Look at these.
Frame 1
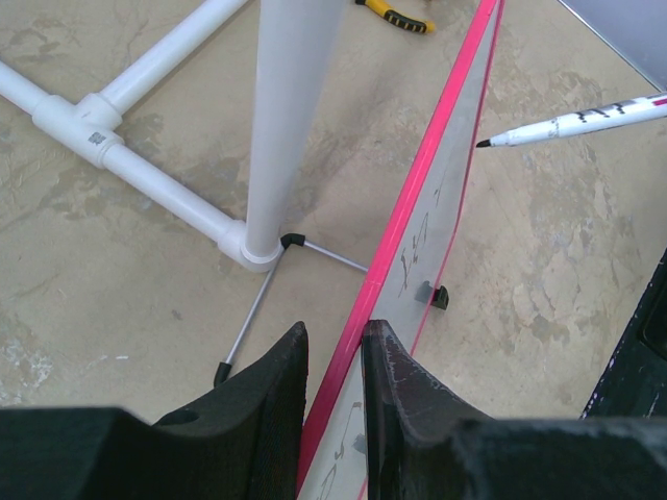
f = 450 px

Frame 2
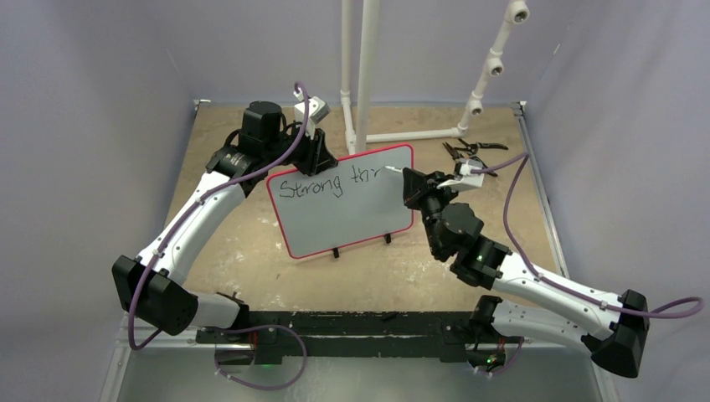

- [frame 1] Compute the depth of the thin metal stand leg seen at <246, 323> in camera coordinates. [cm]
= 40.4
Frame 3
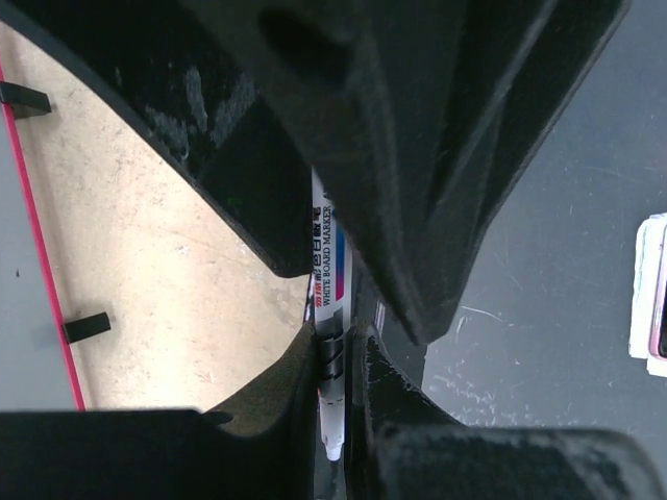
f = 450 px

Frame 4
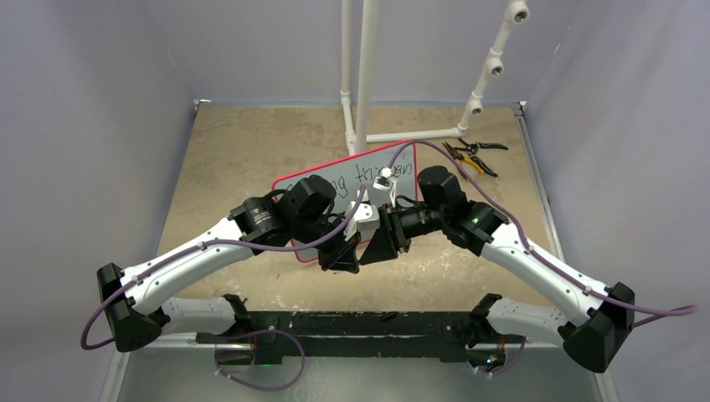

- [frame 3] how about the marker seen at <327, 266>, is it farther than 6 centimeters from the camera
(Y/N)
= Y.
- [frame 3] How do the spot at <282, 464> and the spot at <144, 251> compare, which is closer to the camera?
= spot at <282, 464>
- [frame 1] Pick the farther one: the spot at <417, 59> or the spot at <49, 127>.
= spot at <417, 59>
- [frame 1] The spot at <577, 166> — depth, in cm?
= 52.5
